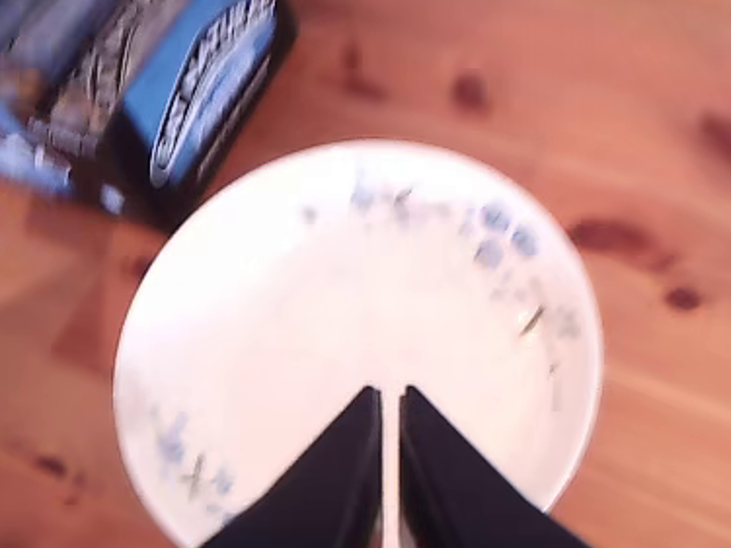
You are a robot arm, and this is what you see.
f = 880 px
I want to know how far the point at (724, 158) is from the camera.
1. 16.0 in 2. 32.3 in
1
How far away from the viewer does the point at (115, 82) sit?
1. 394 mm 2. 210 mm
1
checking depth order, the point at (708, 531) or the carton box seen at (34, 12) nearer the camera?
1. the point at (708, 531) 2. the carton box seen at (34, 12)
1
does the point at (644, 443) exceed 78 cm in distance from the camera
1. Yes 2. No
2
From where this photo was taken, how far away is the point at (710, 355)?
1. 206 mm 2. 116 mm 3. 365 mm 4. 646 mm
3
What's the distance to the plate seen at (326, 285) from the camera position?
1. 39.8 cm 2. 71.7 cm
1
